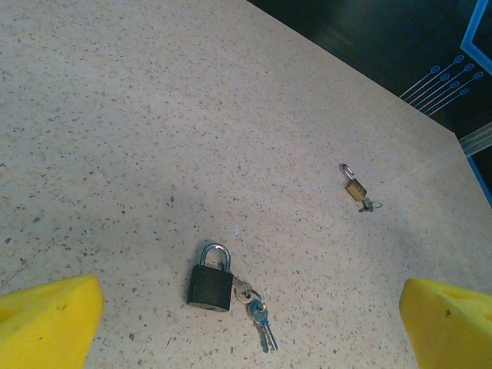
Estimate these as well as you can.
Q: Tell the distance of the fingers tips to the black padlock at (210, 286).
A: approximately 136 millimetres
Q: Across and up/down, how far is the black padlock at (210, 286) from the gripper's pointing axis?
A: left 29 millimetres / down 94 millimetres
